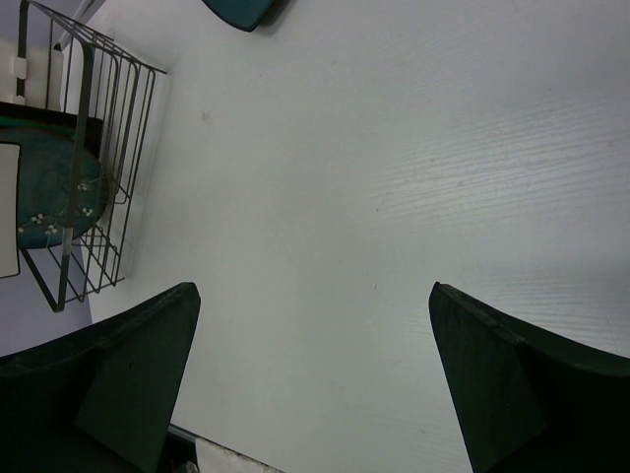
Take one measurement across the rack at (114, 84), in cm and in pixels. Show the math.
True size ~ 47.5 cm
Edges: (91, 29), (94, 292)
Size in pixels = sqrt((94 - 91)**2 + (292 - 29)**2) = 263 px
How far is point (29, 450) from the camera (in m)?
0.065
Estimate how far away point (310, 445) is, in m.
0.418
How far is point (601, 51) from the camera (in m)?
0.228
